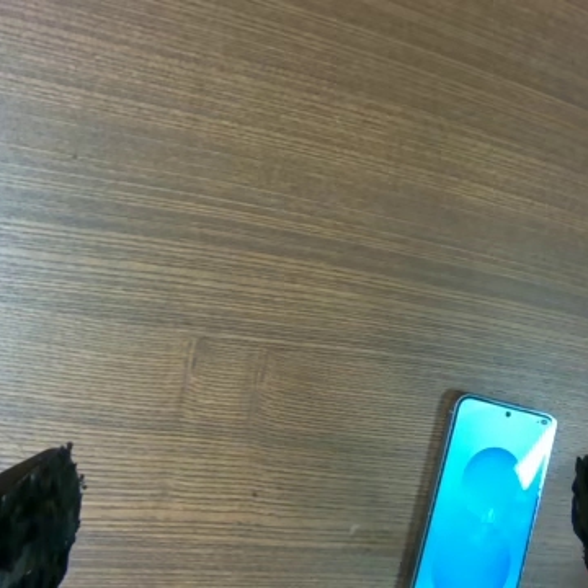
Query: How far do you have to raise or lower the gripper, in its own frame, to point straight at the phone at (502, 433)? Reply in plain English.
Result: For the arm to point straight at the phone at (502, 433), its up/down shift in the end effector's frame is 14.0 centimeters down.
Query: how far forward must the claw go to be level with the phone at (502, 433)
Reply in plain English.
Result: Ignoring sideways offset, the phone is ahead of the fingertips along the approach axis by 17.6 centimeters.
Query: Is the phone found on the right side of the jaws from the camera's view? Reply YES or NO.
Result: YES
